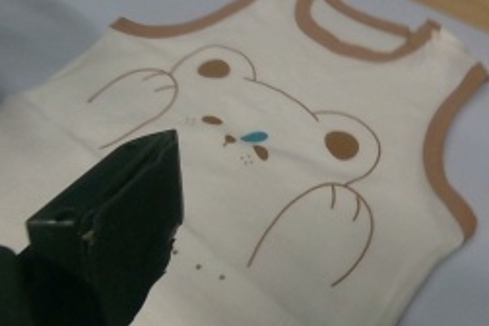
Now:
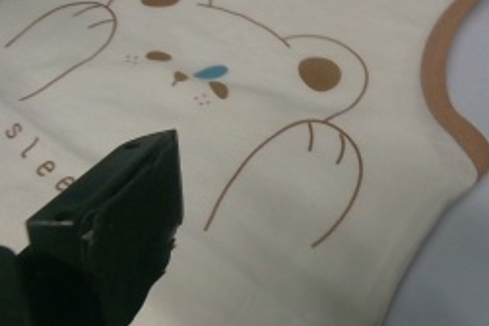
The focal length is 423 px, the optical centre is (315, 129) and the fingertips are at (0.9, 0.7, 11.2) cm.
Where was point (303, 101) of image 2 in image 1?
[328, 167]
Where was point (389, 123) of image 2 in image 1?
[396, 190]
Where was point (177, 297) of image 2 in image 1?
[224, 319]
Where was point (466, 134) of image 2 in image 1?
[457, 205]
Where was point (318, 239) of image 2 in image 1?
[337, 280]
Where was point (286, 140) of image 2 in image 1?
[313, 198]
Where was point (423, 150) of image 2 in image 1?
[422, 214]
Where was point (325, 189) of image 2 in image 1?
[343, 240]
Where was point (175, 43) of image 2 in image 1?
[225, 110]
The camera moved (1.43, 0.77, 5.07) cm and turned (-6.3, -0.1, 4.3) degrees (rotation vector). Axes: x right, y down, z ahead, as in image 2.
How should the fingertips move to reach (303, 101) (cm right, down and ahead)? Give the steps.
In image 1: (328, 167)
Lens distortion: small
Corrected for the turn = (328, 167) rotated by (6.3, 0.1, -4.3) degrees = (330, 119)
Parallax in x = 330 - 303 = 27 px
Pixels from centre = 330 - 315 = 15 px
Depth = (focal length * move right - pixels from centre * move ahead) / parallax = (423 * 1.43 - 15 * 5.07) / 27 = (604.89 - 76.05) / 27 = 528.84 / 27 = 19.6 cm
Right of the camera = (x - centre x) * depth / focal length = (303 - 315) * 19.6 / 423 = -0.6 cm
Down from the camera = (y - centre y) * depth / focal length = (101 - 129) * 19.6 / 423 = -1.3 cm
From the fingertips = (right, down, depth) - fingertips = (-0.6, -1.3, 19.6) - (0.9, 0.7, 11.2) = (-1.5, -2.0, 8.4) cm
Would closing now pinch that exact spot? no
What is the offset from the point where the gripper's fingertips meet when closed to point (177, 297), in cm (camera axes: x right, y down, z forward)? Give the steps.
In image 1: (224, 319)
Lens distortion: small
Corrected for the turn = (224, 319) rotated by (6.3, 0.1, -4.3) degrees = (241, 271)
Parallax in x = 241 - 177 = 64 px
Pixels from centre = 241 - 315 = -74 px
Depth = (focal length * move right - pixels from centre * move ahead) / parallax = (423 * 1.43 - (-74) * 5.07) / 64 = (604.89 - (-375.18)) / 64 = 980.07 / 64 = 15.3 cm
Right of the camera = (x - centre x) * depth / focal length = (177 - 315) * 15.3 / 423 = -5.0 cm
Down from the camera = (y - centre y) * depth / focal length = (297 - 129) * 15.3 / 423 = 6.1 cm
From the fingertips = (right, down, depth) - fingertips = (-5.0, 6.1, 15.3) - (0.9, 0.7, 11.2) = (-5.9, 5.4, 4.1) cm
Would closing now pinch that exact spot? no
